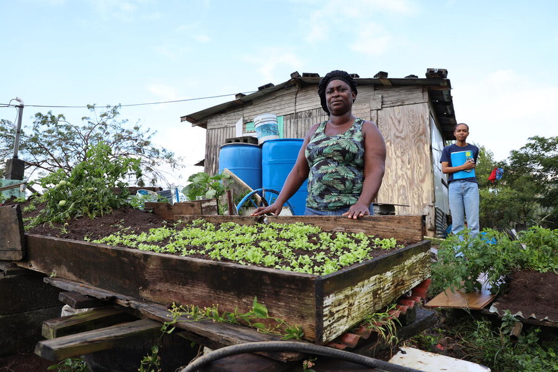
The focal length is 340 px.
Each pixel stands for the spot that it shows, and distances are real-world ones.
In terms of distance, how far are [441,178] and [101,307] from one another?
996 centimetres

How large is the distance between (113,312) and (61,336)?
0.30 meters

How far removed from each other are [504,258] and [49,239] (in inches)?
134

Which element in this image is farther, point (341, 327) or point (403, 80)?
point (403, 80)

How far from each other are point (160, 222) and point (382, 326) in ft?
7.32

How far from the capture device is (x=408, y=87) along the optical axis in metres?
7.58

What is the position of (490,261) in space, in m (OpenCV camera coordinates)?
(1.69, 0.61, 2.73)

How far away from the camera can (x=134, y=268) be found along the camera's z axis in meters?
1.53

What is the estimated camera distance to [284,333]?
1068 mm

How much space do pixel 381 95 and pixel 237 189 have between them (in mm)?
4405

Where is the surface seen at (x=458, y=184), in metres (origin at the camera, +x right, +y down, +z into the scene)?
(2.47, -0.02, 4.70)

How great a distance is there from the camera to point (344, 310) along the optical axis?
42.6 inches

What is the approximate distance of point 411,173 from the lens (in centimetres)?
757

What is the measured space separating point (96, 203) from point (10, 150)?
16.4m

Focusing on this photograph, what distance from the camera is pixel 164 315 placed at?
1281mm

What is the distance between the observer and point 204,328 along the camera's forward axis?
3.73 ft

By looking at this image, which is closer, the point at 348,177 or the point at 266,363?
the point at 266,363

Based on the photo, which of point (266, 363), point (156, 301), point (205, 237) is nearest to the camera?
point (266, 363)

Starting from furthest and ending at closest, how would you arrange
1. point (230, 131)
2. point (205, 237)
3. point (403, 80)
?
point (230, 131) > point (403, 80) > point (205, 237)

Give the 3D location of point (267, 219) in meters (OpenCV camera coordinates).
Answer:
(-0.08, 0.23, 2.33)

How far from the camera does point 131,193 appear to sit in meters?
3.77

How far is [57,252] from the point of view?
2.12 metres
